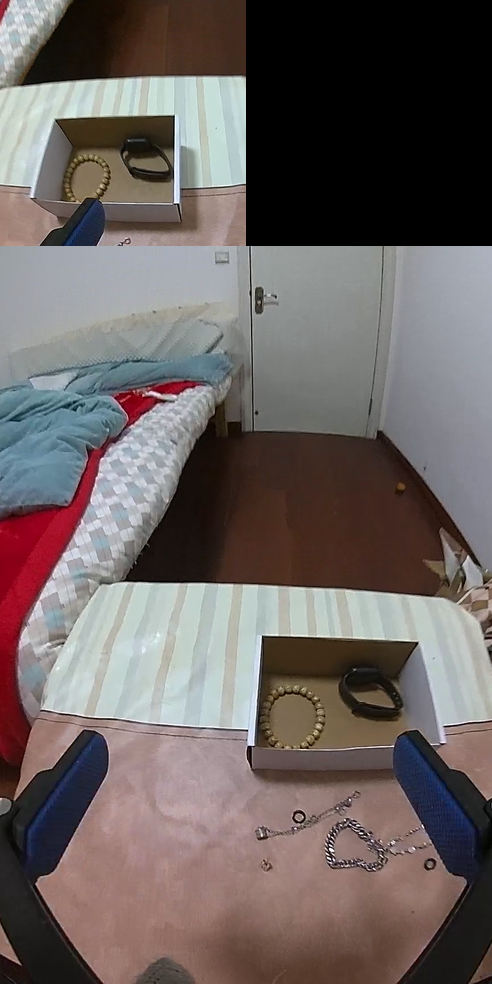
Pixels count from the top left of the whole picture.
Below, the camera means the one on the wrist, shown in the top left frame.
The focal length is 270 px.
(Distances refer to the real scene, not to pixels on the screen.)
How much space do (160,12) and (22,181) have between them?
4.361 feet

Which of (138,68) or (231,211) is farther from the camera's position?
(138,68)

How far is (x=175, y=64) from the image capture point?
3.819 ft

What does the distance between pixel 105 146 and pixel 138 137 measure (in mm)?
64

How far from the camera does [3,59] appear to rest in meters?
0.64

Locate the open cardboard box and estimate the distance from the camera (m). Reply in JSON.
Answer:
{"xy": [144, 212], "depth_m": 0.298}

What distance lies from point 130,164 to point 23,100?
28.5 cm

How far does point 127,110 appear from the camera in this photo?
45.4 centimetres

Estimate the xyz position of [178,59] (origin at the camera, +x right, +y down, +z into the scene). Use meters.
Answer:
(0.243, -0.292, 1.183)

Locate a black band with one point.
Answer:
(145, 163)

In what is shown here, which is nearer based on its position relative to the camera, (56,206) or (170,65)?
(56,206)

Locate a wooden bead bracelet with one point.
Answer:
(87, 173)

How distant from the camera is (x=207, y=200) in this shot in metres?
0.33

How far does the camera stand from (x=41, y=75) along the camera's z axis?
1314mm

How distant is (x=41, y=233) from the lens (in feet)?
1.17

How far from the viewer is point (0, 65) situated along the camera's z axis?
628 mm

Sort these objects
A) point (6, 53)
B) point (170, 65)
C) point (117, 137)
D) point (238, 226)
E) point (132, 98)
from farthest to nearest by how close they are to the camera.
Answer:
1. point (170, 65)
2. point (6, 53)
3. point (132, 98)
4. point (117, 137)
5. point (238, 226)

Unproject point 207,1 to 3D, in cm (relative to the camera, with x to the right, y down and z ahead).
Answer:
(47.3, -75.0, 146.8)

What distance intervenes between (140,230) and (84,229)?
0.26m

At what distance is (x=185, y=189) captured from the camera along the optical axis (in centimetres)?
34.8
